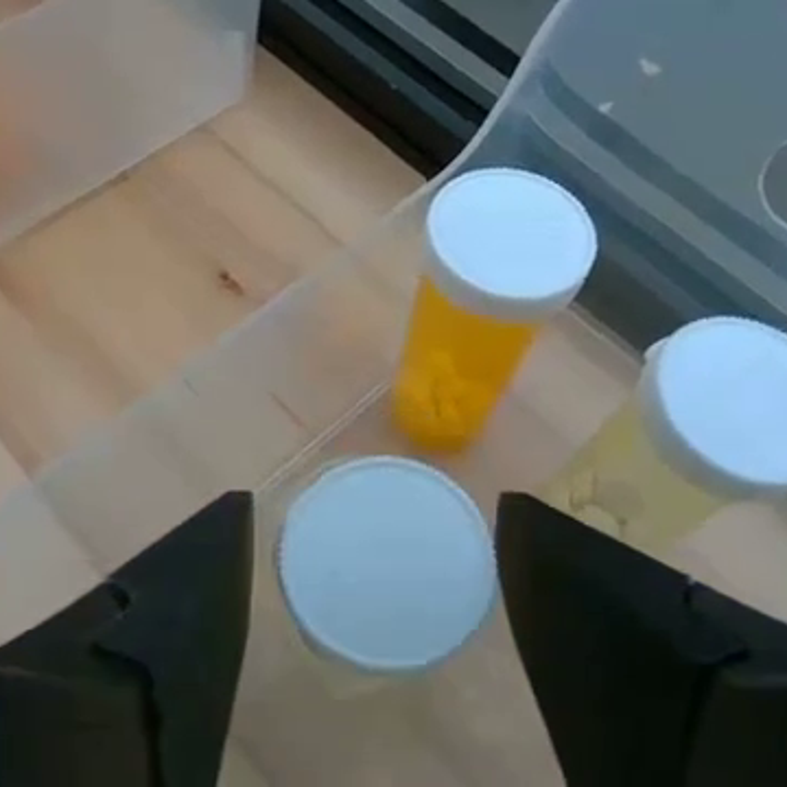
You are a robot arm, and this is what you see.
Tell me whether the bottle at column 726, row 429 is left or right of the end effector. Format: JSON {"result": "right"}
Estimate how far the round white cap at column 512, row 239 sits to the left or right of the gripper tips. Measure in centimeters. Format: JSON Positive means right. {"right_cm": 1.8}
how much up/down does the arm need to go, in the gripper frame, to face the round white cap at column 512, row 239 straight on
Measure in centimeters. Format: JSON Use signs: + is down. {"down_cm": -4.1}
What's the forward offset of the round white cap at column 512, row 239 from the fingertips along the tool axis, in centimeters? Format: JSON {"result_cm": 1.0}
